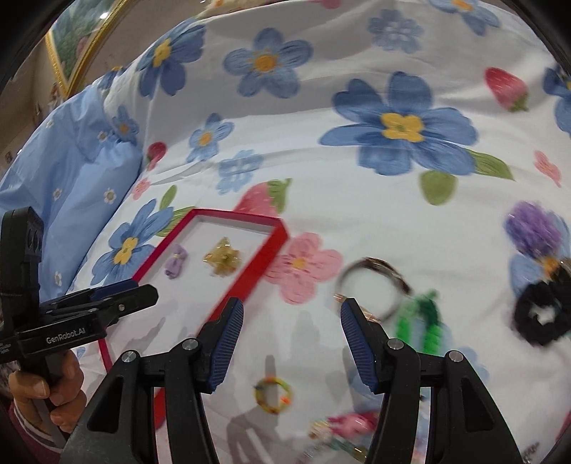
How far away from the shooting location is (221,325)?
0.298ft

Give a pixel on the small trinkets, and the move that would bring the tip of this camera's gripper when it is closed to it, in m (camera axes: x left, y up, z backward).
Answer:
[342,428], offset (-0.036, -0.091, 0.019)

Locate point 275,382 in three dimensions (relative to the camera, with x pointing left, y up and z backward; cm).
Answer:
(1.1, -11.0, -15.3)

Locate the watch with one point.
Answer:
[374,285]

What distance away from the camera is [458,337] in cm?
12.4

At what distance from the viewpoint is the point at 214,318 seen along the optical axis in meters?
0.185

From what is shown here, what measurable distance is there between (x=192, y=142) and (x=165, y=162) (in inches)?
4.68

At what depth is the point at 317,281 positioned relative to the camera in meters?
0.206

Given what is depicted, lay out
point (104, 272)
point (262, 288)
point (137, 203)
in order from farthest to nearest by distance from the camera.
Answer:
point (137, 203), point (104, 272), point (262, 288)

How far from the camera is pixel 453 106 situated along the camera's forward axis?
26.5 cm

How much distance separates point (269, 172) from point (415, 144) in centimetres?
24.4

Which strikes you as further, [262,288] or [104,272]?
[104,272]

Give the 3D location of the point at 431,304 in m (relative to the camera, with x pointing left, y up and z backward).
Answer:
(-0.110, -0.046, -0.141)

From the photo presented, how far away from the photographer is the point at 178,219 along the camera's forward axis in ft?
1.256

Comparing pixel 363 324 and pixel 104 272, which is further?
pixel 104 272

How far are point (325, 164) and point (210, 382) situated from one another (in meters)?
0.305

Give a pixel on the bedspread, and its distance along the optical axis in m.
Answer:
[357, 171], 0.277 m

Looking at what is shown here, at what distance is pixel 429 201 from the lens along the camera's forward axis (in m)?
0.211

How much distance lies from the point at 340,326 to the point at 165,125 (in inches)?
25.59

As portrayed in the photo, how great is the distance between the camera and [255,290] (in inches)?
8.80
